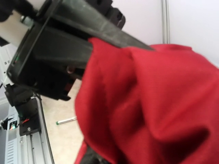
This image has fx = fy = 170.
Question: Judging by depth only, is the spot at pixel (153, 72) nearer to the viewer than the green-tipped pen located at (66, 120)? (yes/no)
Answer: yes

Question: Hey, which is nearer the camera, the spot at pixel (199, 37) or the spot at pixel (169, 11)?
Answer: That's the spot at pixel (199, 37).

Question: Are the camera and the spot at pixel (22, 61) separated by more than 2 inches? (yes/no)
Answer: yes

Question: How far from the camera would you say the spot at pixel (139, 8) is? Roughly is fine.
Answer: About 33 inches from the camera.

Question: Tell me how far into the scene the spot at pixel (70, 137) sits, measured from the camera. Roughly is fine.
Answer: Maybe 18 inches.

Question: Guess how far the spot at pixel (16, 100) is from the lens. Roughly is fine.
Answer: Estimated at 19 inches.

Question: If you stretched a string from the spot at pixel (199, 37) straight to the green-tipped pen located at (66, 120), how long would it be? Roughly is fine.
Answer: Looks like 27 inches.

